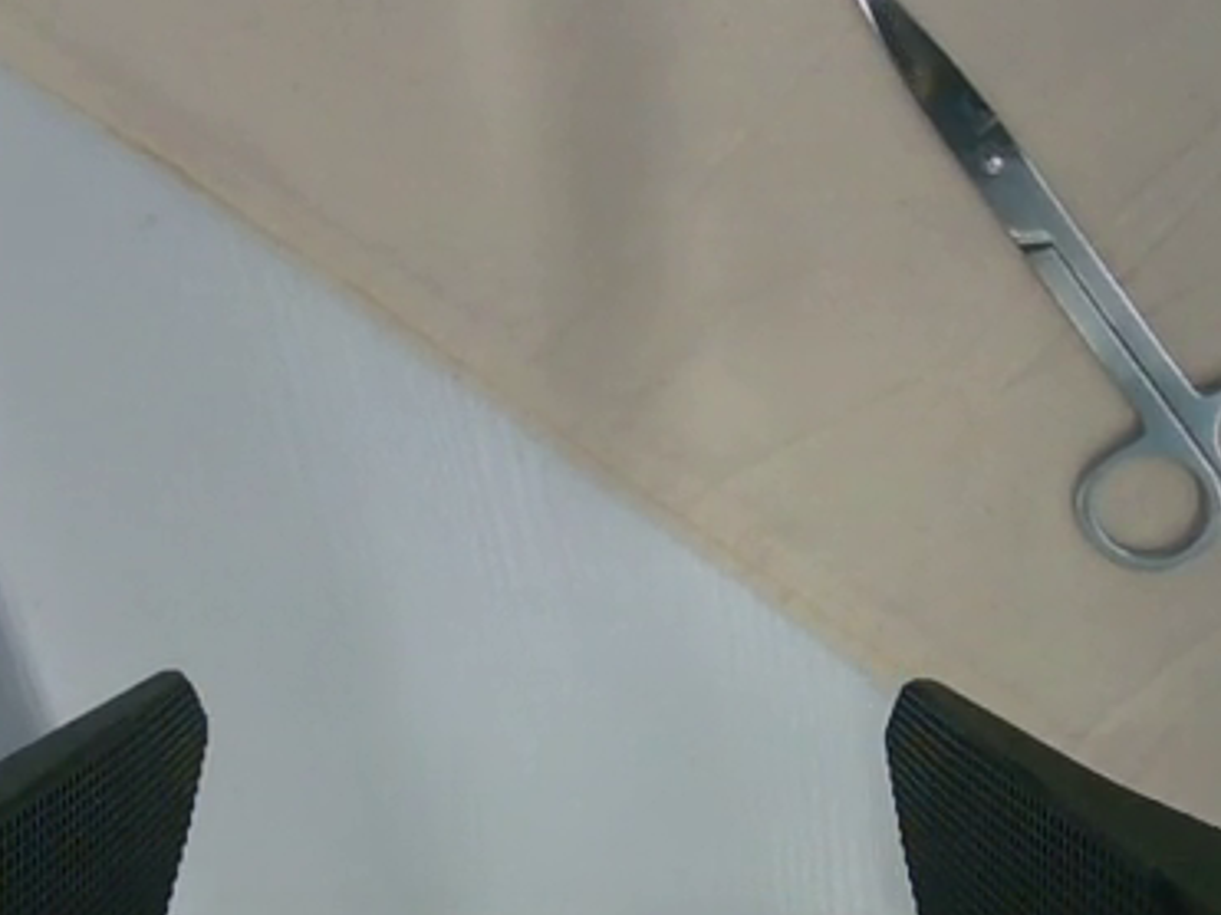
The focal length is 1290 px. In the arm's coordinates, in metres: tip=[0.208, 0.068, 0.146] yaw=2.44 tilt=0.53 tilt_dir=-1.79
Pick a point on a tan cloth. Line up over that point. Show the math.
Tan cloth: pixel (482, 11)
Spot straight below the gripper: (714, 394)
Offset right in the picture ≈ -0.049 m
Offset up in the picture ≈ 0.073 m
Picture right, in the arm's axes = (cos(yaw), sin(yaw)) = (cos(2.44), sin(2.44)) = (-0.764, 0.645)
Picture up, in the arm's axes = (-sin(yaw), cos(yaw)) = (-0.645, -0.764)
Move = offset right × picture right + offset up × picture up = -0.049 × (-0.764, 0.645) + 0.073 × (-0.645, -0.764) = (-0.010, -0.087) m
Goal = tip + move = (0.208, 0.068) + (-0.010, -0.087) = (0.198, -0.019) m
Length of the move = √((-0.010)² + (-0.087)²) = 0.088 m
Lined up to begin with (within 0.02 m)? 0.088 ≥ 0.02, so no
